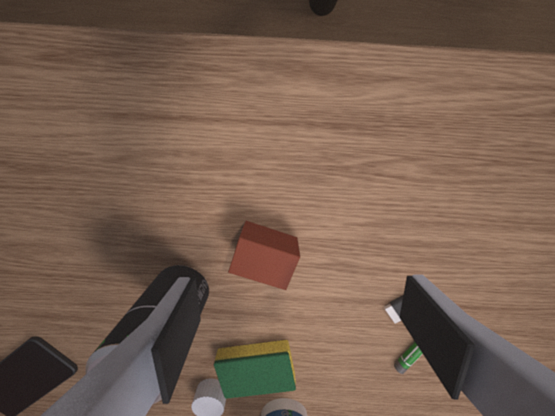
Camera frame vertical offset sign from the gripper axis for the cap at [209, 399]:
down
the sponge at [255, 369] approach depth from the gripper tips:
15 centimeters
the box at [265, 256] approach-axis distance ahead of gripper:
13 centimeters
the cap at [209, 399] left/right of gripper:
left
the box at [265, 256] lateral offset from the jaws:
left by 2 centimeters
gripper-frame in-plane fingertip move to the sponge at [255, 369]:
left by 4 centimeters, down by 22 centimeters
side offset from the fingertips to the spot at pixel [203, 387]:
left by 11 centimeters
